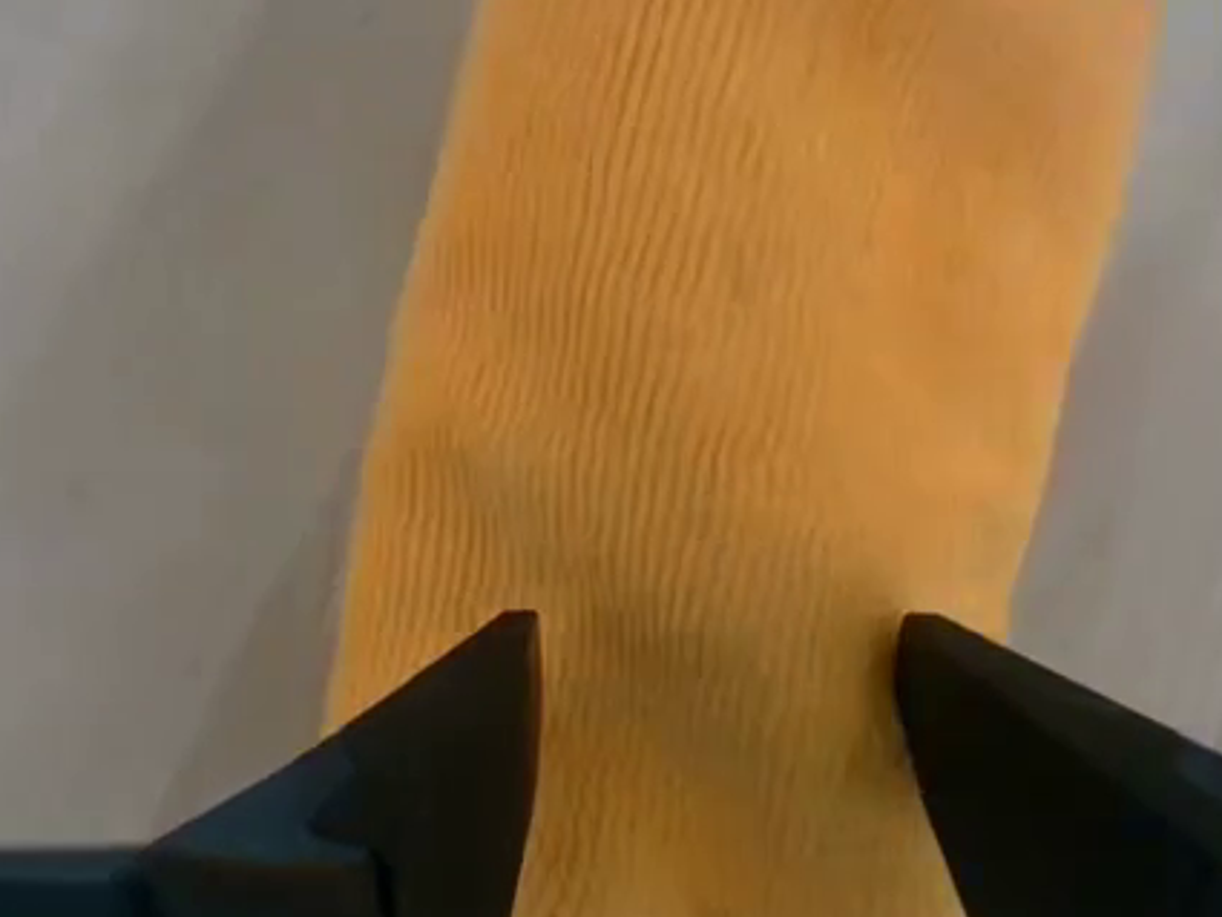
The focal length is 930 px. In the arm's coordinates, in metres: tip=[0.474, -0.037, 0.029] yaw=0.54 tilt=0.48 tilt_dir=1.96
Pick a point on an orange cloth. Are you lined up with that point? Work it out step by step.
Orange cloth: at (760, 481)
Spot straight below the gripper: (706, 666)
Offset right in the picture: about 0.006 m
Offset up in the picture: about 0.022 m
Picture right, in the arm's axes = (cos(yaw), sin(yaw)) = (cos(0.54), sin(0.54)) = (0.858, 0.514)
Picture up, in the arm's axes = (-sin(yaw), cos(yaw)) = (-0.514, 0.858)
Move = offset right * picture right + offset up * picture up = 0.006 * (0.858, 0.514) + 0.022 * (-0.514, 0.858) = (-0.006, 0.022) m
New position = tip + move = (0.474, -0.037) + (-0.006, 0.022) = (0.468, -0.015) m
Length of the move = sqrt((-0.006)^2 + 0.022^2) = 0.023 m
Lined up (within 0.02 m)? 0.023 >= 0.02, so no
